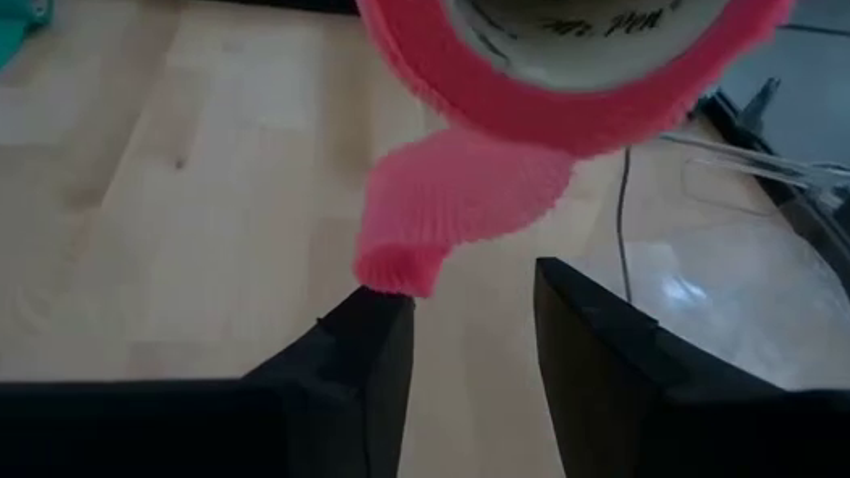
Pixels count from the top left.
Prompt: Sideways move to line up with the cardboard core located at [577, 18], please. Use cm.
Response: 1.3 cm to the right

Prompt: Need depth of the pink tape roll located at [563, 63] from the camera. Use cm.
Response: 6.8 cm

Prompt: left/right distance from the fingertips to the pink tape roll located at [563, 63]
Use cm.
Response: 0.8 cm to the right

